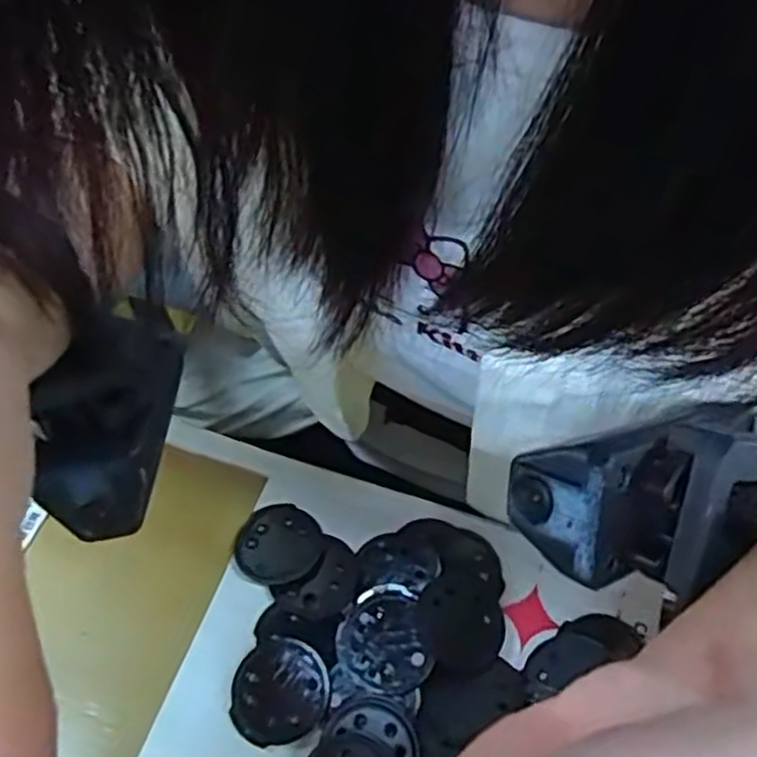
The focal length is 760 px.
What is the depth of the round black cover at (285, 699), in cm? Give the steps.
Edge pixels: (279, 636), (279, 745)
Actual size ≈ 3.4 cm
Apparent size = 745 - 636 = 109 px
Depth = focal length · actual size / apparent size = 760 · 3.4 / 109 = 23.7 cm
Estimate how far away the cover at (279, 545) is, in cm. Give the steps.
Edge pixels: (234, 544), (325, 544)
Actual size ≈ 3.1 cm
Apparent size = 325 - 234 = 91 px
Depth = focal length · actual size / apparent size = 760 · 3.1 / 91 = 25.9 cm
